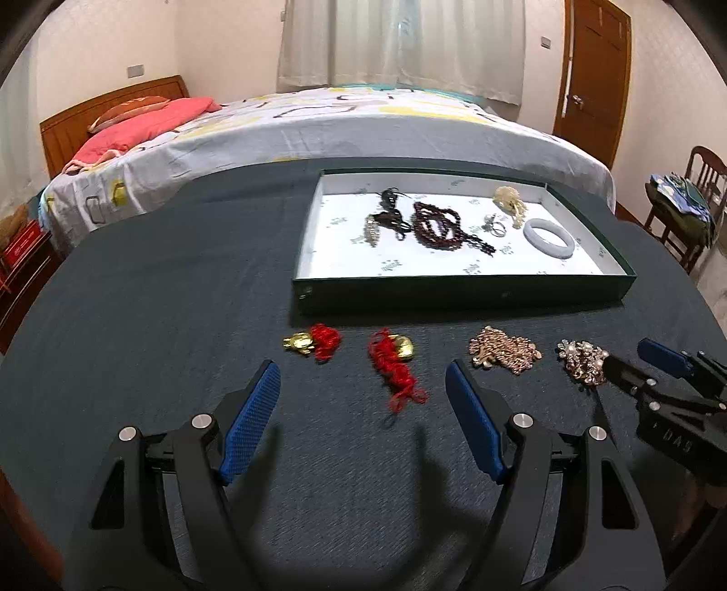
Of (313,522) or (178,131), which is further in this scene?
(178,131)

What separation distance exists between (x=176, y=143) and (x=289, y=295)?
0.64 m

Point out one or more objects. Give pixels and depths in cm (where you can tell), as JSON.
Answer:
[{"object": "ring", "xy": [498, 230]}, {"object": "bed", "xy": [318, 123], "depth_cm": 50.2}, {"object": "dark woven tablecloth", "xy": [159, 296], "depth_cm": 21.5}, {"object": "smooth pale bangle", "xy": [548, 232]}]

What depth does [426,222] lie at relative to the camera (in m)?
0.27

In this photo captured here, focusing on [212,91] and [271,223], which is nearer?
[271,223]

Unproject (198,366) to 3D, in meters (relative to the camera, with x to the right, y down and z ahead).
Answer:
(-0.115, 0.050, 0.166)

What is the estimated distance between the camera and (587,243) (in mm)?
264

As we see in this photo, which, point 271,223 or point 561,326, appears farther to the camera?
point 271,223

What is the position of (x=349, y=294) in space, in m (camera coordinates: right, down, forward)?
(-0.010, 0.001, 0.184)

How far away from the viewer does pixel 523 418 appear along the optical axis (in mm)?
70

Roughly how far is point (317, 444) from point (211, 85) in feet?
7.81

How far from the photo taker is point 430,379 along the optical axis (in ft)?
0.54

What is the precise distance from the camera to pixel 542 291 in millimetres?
191

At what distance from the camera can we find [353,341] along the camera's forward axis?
18.5cm

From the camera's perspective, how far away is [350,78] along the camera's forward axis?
56.25 inches

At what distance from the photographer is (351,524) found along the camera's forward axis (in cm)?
10.2

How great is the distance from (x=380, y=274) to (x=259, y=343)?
0.11 m

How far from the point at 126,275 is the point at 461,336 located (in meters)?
0.35
